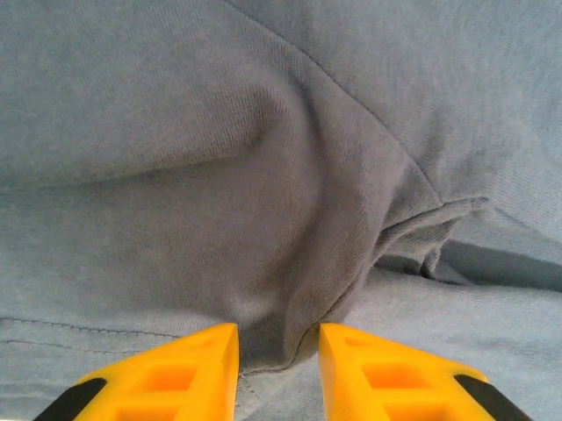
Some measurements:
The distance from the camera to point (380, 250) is 92 millimeters.
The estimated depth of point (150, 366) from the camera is 69 millimeters.
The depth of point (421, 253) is 98 millimeters.
